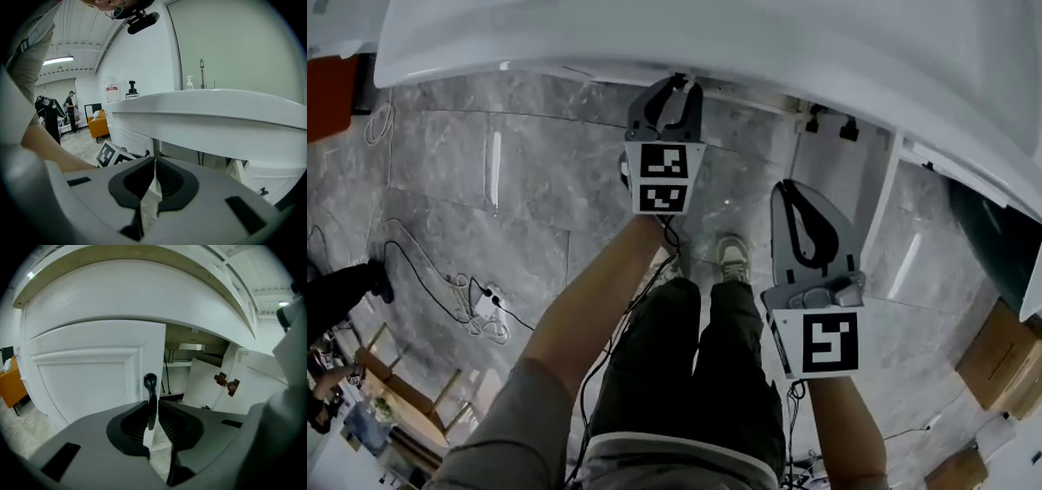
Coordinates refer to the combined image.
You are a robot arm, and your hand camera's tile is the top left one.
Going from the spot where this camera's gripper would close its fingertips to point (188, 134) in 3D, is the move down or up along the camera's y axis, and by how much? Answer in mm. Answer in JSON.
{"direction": "up", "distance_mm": 24}

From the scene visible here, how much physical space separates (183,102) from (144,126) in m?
0.169

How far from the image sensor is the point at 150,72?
0.738 meters

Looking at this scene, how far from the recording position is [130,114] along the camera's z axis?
0.310 m

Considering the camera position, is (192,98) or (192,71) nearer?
(192,98)

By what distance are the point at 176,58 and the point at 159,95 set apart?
2.549ft

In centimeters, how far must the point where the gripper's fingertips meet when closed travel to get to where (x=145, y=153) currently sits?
24.0

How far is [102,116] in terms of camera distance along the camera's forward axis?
202.6cm

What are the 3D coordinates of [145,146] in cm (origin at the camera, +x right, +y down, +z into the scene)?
(-4.2, 10.4, 30.4)

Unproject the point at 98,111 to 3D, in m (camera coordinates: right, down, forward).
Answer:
(-2.214, -0.418, 2.436)

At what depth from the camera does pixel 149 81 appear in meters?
0.786

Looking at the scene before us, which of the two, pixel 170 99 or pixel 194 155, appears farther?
pixel 194 155

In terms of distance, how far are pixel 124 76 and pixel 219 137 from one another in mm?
1429

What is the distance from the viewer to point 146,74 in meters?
0.788

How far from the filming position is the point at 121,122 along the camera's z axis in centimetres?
40.2

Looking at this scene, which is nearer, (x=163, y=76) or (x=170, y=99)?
(x=170, y=99)

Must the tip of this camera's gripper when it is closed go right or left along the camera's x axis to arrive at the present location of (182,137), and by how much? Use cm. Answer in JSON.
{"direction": "right", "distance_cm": 7.7}

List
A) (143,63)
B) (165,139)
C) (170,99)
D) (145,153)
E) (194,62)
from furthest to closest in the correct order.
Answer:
(143,63) → (194,62) → (145,153) → (165,139) → (170,99)

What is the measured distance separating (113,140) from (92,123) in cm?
67.0

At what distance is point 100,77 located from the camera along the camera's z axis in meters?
2.176

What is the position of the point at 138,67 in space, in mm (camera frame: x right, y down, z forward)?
(-224, -752, 840)

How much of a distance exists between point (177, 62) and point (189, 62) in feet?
0.443

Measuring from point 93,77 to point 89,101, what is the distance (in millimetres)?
1220

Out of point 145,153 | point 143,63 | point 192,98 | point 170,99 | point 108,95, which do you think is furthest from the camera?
point 108,95

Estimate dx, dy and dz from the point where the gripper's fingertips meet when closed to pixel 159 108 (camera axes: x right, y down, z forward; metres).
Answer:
(0.020, -0.086, 0.071)

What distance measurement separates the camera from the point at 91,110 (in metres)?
2.508

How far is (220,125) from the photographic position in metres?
0.112
